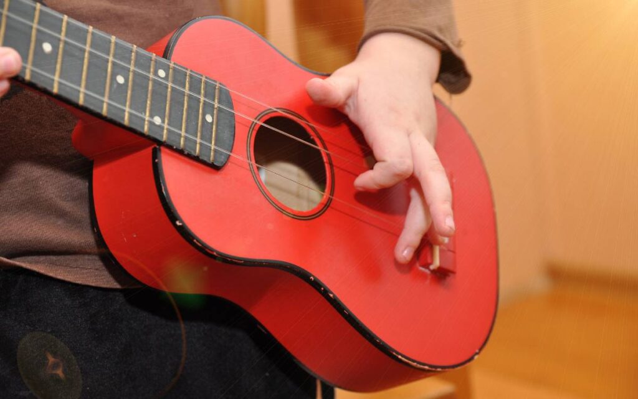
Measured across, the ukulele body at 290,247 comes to 151 mm.
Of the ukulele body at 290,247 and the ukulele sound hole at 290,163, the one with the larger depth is the ukulele sound hole.
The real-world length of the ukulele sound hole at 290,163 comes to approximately 58 mm.
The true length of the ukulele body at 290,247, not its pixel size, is 246 mm.
